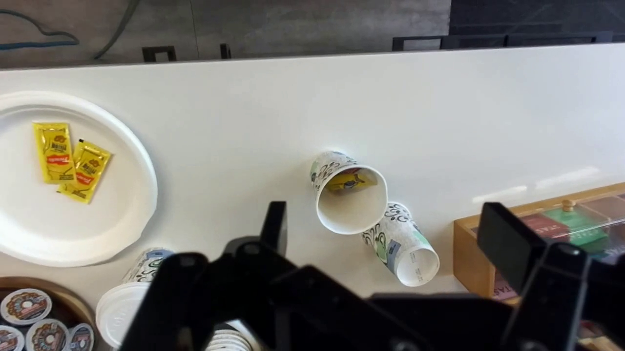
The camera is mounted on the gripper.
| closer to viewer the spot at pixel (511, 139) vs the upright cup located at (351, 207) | The upright cup located at (351, 207). |
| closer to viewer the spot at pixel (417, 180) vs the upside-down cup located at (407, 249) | The upside-down cup located at (407, 249). |
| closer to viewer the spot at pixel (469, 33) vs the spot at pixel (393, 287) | The spot at pixel (393, 287). |
